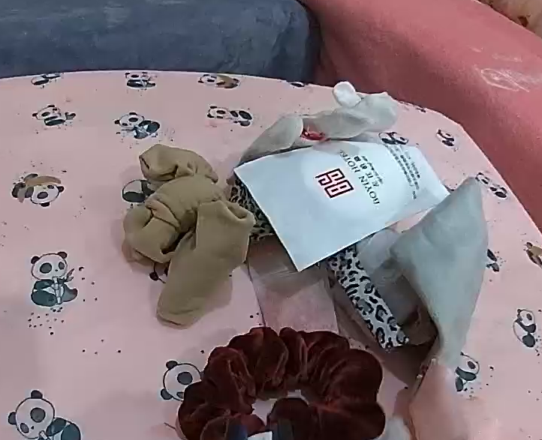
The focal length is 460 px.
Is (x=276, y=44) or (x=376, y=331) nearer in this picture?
(x=376, y=331)

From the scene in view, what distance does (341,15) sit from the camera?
644mm

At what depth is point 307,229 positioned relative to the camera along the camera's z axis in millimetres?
221

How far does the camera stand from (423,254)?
7.75 inches

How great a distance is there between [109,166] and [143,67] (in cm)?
30.3

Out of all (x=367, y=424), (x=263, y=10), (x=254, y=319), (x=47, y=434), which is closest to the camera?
(x=47, y=434)

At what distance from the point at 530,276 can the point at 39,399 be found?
0.334 meters

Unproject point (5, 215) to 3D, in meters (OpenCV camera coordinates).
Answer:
(-0.156, -0.009, 0.243)

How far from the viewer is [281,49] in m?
0.695

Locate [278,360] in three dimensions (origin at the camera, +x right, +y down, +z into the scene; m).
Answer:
(0.003, 0.060, 0.190)

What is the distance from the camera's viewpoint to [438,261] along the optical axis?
0.655ft

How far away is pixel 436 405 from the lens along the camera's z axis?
0.174 metres

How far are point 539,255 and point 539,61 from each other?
560mm

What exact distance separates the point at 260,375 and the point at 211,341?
0.036 meters

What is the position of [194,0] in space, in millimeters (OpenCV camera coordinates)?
(-107, -327, 618)

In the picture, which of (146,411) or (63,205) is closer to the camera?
(146,411)

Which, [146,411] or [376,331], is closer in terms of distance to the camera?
[146,411]

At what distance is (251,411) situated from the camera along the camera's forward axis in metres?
0.178

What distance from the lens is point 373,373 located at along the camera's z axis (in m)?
0.194

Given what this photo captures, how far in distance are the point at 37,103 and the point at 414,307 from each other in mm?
315

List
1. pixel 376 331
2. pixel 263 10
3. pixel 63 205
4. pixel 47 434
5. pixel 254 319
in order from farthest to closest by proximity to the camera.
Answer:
pixel 263 10 → pixel 63 205 → pixel 254 319 → pixel 376 331 → pixel 47 434

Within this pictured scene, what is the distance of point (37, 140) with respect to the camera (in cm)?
29.7

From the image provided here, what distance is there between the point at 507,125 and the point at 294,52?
358mm
